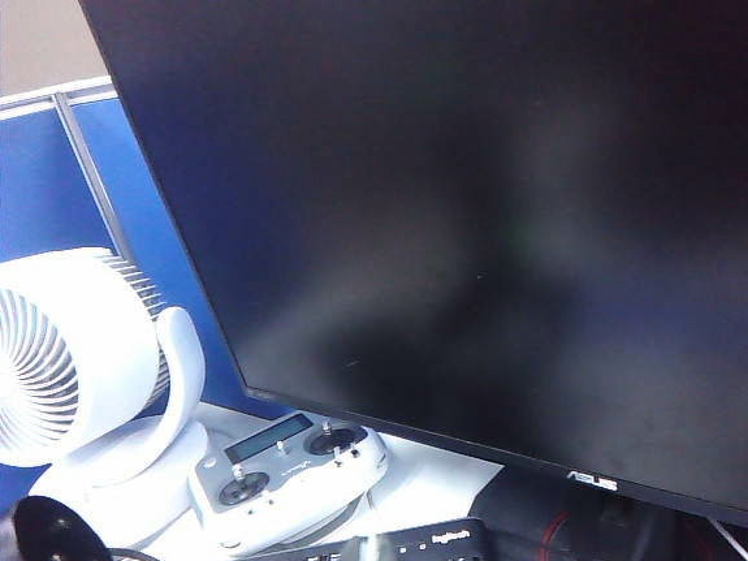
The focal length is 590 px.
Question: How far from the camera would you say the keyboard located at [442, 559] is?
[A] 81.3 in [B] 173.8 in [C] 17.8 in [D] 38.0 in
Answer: C

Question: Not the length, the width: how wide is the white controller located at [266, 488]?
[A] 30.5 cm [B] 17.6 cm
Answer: B

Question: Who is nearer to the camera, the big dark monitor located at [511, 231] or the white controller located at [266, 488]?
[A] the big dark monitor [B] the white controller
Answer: A

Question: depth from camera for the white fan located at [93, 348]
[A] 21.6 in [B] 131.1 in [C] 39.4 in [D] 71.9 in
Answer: A

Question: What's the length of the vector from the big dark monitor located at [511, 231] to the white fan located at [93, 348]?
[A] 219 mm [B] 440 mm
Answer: B

